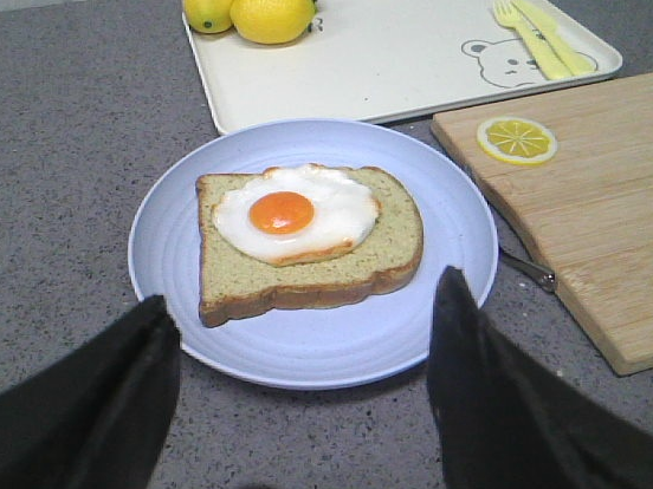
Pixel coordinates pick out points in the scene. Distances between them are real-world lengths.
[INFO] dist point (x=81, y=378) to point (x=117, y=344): 1 centimeter
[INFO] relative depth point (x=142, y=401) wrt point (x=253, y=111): -40 centimeters
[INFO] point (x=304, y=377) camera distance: 31 centimeters
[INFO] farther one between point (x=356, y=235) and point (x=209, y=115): point (x=209, y=115)
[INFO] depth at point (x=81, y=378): 8 centimeters
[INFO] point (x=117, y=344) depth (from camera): 9 centimeters
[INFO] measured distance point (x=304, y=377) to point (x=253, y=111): 27 centimeters
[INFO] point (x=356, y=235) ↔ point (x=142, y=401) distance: 26 centimeters
